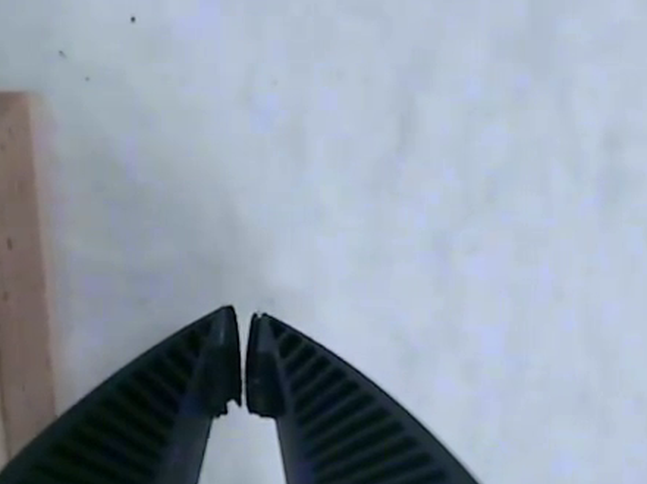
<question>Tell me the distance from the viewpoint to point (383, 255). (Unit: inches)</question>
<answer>~5.4 in.</answer>
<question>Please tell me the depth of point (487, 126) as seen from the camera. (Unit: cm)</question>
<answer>~13.5 cm.</answer>
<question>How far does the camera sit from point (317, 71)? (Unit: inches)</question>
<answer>~5.1 in.</answer>
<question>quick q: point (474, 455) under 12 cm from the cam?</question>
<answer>No.</answer>
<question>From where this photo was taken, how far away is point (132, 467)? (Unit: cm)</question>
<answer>~8.7 cm.</answer>
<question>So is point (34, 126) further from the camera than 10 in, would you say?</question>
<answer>No.</answer>
